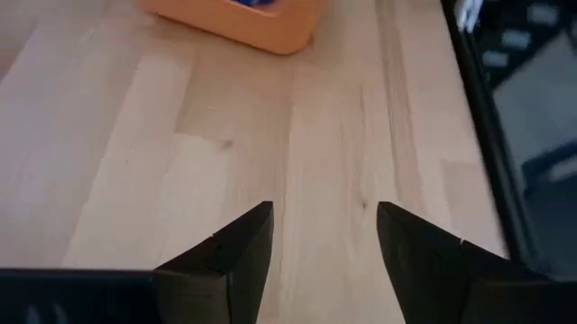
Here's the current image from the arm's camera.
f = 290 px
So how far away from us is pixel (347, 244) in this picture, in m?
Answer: 0.218m
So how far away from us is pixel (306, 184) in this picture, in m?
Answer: 0.234m
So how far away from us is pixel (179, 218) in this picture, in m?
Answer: 0.207m
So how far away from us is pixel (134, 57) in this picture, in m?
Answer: 0.262m
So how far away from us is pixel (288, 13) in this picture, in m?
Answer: 0.241m
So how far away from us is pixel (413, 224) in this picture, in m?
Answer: 0.083m
